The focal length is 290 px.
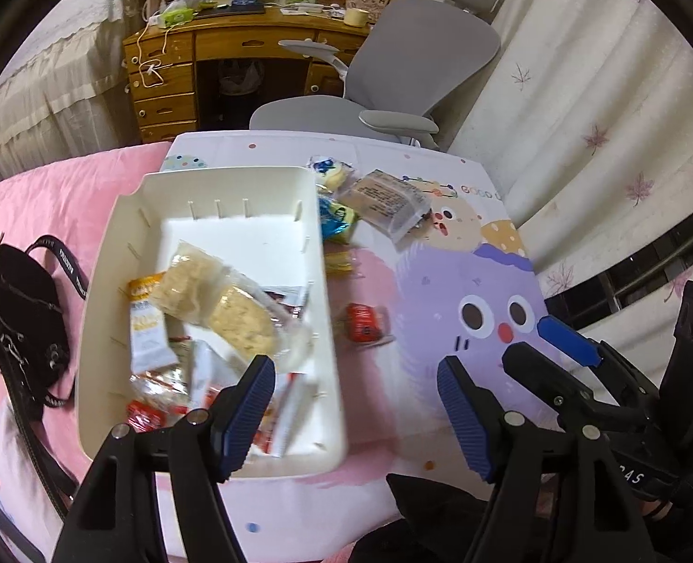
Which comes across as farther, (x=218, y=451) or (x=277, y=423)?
(x=277, y=423)

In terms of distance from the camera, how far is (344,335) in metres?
0.330

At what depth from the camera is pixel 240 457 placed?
0.074 metres

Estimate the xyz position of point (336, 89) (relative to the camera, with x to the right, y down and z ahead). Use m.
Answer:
(-0.048, -0.831, 1.040)

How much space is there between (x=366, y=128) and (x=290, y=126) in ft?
0.810

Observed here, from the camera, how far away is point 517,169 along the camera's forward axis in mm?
521

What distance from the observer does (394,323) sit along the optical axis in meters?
0.351

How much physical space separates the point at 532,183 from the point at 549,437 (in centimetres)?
55.8

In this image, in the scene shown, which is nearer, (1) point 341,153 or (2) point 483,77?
(1) point 341,153

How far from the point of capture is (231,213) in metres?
0.362

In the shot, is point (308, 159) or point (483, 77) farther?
point (483, 77)

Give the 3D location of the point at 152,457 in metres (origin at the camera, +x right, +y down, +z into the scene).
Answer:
(-0.060, 0.053, 0.060)

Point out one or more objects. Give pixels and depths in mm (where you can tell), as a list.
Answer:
- white curtain [587,111]
- grey office chair [401,79]: 702 mm
- counter [471,261]: 432 mm
- wooden desk [243,50]
- pink bed cover [43,195]

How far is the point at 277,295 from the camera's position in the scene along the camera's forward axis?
1.025 ft

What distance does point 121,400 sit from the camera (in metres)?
0.219

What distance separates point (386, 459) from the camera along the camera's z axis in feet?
0.893

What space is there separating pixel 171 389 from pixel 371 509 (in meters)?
0.251

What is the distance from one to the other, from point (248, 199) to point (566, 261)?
0.517m
